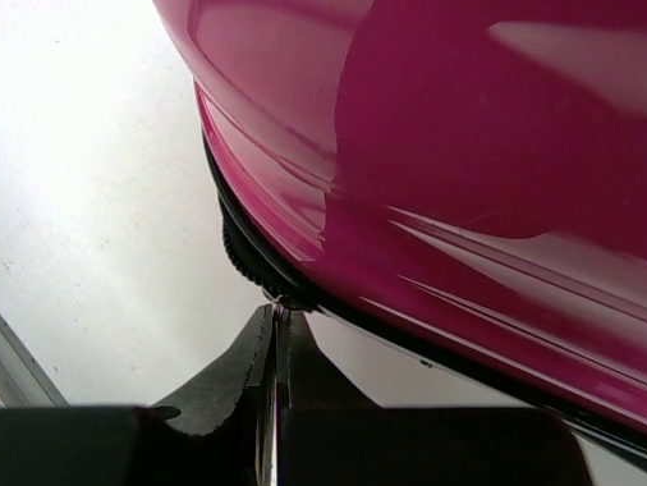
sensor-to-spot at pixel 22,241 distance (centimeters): 26.3
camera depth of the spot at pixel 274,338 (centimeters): 11.5
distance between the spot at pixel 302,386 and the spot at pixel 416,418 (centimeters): 5.4
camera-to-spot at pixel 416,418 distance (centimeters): 3.3
